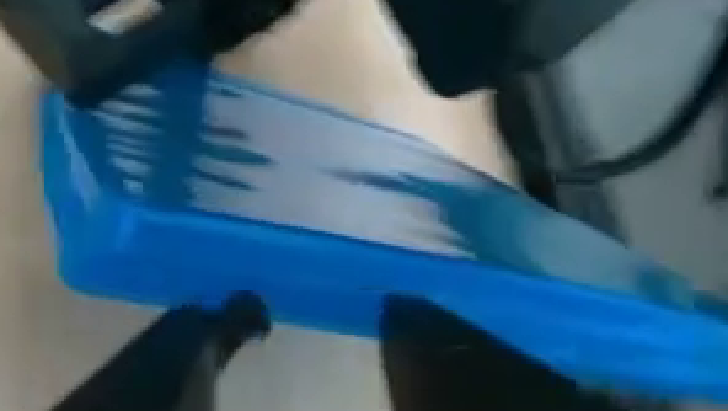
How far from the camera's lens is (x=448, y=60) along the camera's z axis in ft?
0.577

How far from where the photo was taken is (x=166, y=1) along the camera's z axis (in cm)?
14.8

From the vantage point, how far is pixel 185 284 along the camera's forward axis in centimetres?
11.5

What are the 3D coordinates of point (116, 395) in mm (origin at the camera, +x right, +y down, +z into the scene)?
(-23, 17, 71)

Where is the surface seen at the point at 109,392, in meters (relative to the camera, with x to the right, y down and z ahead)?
(-0.024, 0.017, 0.071)

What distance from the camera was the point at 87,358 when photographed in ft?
0.653

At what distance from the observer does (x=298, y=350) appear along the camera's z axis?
0.775 feet

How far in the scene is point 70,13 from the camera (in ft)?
0.434

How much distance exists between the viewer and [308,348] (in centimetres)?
23.8

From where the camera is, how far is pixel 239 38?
0.564 feet

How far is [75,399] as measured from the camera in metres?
0.069

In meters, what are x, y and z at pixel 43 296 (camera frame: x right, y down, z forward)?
(-0.084, 0.024, 0.199)
